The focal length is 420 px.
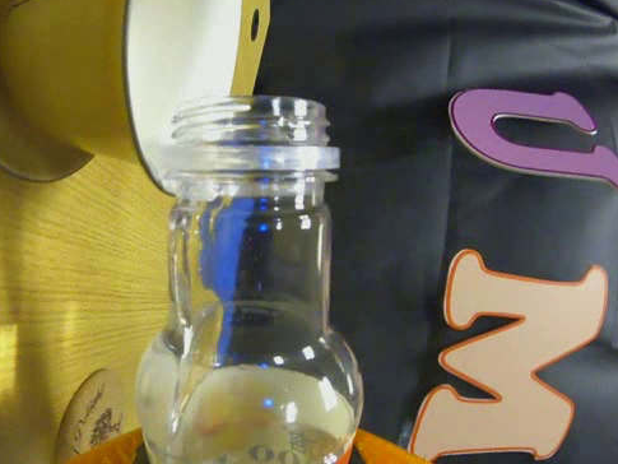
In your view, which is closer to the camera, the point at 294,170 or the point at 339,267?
the point at 294,170

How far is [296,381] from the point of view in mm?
83

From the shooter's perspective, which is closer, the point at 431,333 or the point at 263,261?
the point at 263,261

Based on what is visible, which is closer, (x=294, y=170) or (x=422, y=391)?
(x=294, y=170)

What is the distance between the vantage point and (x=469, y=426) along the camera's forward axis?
514 mm

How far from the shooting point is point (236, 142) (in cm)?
7.9

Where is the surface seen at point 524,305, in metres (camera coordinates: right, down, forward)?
(0.338, 0.122, 0.558)

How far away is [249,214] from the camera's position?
3.22 inches

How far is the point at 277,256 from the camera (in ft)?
0.276

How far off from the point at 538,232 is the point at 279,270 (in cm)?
63.9

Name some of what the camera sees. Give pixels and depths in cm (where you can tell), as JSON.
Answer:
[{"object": "teacup", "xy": [133, 31]}, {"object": "bottle", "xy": [251, 353], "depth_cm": 8.2}, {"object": "round coaster", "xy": [93, 412], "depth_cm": 16.6}]

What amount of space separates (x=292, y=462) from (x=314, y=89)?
66.2cm

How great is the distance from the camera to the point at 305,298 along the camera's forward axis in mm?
88

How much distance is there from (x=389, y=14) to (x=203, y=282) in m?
0.809

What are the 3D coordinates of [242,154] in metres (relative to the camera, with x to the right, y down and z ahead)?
(-0.013, -0.018, 0.079)

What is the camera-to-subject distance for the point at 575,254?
587 mm

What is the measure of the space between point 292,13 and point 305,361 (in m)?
0.792

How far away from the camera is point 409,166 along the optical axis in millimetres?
619
